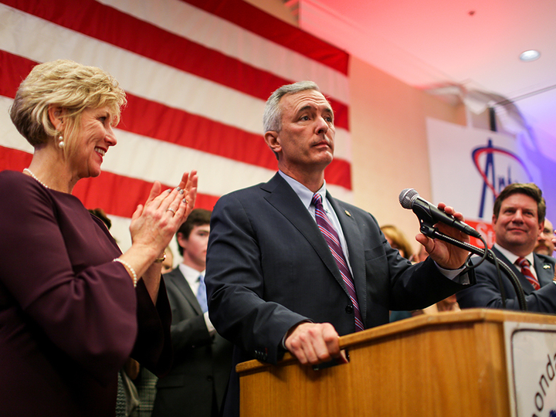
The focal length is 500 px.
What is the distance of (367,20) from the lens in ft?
14.9

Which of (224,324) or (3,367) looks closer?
(3,367)

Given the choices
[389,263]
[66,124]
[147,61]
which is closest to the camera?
[66,124]

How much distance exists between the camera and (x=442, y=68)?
17.7 ft

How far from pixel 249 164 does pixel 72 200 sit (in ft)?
7.77

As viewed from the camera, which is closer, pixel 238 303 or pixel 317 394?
pixel 317 394

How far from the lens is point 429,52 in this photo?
505 cm

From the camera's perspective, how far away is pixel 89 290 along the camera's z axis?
106cm

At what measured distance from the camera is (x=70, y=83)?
133cm

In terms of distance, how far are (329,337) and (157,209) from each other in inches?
22.1

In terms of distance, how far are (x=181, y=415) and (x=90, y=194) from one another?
132cm

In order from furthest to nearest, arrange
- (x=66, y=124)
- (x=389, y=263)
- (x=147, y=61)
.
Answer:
(x=147, y=61)
(x=389, y=263)
(x=66, y=124)

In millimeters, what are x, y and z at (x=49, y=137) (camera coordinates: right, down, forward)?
(-591, -183, 1316)

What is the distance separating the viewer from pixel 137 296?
55.6 inches

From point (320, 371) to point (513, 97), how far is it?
19.5 ft

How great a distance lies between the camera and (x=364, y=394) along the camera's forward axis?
102cm

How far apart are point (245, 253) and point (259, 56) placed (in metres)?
2.70

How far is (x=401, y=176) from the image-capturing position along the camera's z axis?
16.9 ft

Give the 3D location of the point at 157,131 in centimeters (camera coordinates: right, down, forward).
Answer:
(-76, -49, 321)

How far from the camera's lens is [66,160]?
4.34ft

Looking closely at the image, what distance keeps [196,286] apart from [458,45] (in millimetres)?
3764

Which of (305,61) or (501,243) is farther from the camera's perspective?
(305,61)

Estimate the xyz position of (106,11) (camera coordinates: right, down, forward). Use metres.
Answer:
(-1.04, -1.19, 3.06)
